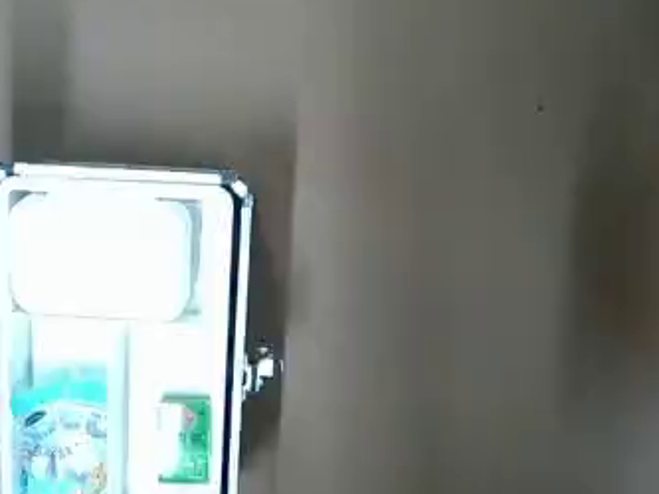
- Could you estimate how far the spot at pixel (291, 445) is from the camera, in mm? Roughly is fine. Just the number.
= 614
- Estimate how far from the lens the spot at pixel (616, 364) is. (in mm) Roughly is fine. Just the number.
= 631
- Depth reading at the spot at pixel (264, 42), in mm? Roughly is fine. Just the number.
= 571
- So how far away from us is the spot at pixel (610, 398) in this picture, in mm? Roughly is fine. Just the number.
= 634
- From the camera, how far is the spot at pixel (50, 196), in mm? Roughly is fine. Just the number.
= 460
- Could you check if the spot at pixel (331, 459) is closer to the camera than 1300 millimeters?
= yes
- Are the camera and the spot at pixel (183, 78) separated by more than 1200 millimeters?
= no
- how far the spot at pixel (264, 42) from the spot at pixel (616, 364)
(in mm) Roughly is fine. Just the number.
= 376
